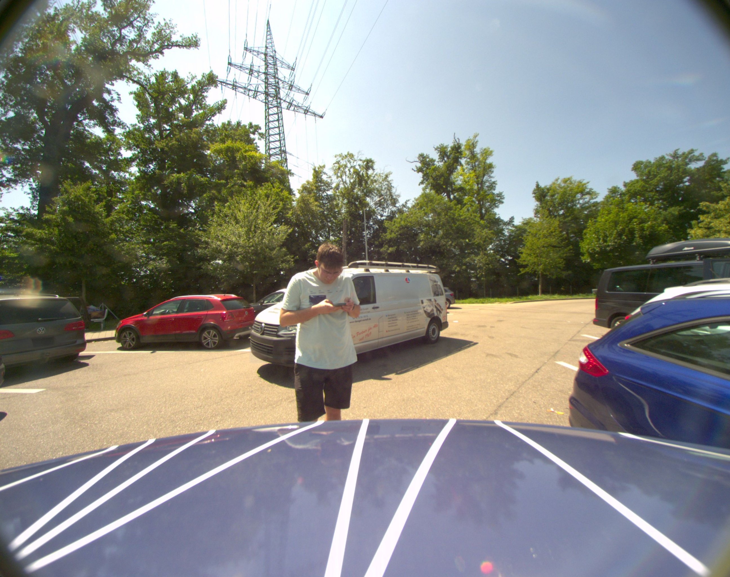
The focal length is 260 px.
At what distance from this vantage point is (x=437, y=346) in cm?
693

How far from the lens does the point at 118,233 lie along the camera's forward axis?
12.7 metres

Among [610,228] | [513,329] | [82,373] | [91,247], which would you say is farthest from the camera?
[610,228]

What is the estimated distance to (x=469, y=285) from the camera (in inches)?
1204

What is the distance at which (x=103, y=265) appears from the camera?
12.2 m

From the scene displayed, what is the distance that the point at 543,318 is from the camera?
1218 cm

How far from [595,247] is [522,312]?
58.1 feet

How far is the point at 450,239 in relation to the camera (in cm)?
2774

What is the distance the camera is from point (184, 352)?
7.35 meters

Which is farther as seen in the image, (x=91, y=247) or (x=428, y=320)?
(x=91, y=247)

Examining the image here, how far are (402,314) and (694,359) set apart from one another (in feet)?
14.8

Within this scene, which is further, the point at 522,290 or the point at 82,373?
the point at 522,290

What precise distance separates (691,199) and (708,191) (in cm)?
247

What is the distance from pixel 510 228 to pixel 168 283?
129ft

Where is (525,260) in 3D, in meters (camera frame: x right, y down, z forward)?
(17.06, -3.35, 27.50)

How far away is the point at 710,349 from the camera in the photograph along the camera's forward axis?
1.28 m

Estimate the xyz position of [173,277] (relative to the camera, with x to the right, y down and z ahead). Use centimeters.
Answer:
(-1451, -104, 1926)

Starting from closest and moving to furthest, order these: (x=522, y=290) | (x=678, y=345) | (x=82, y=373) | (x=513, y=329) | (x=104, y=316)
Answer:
1. (x=678, y=345)
2. (x=82, y=373)
3. (x=513, y=329)
4. (x=104, y=316)
5. (x=522, y=290)

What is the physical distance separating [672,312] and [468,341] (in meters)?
4.52

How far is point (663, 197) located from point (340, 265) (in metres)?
60.2

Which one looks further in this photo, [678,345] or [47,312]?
[47,312]

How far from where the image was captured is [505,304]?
20.0 meters

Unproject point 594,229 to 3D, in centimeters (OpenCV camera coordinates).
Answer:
(2347, -633, 2634)
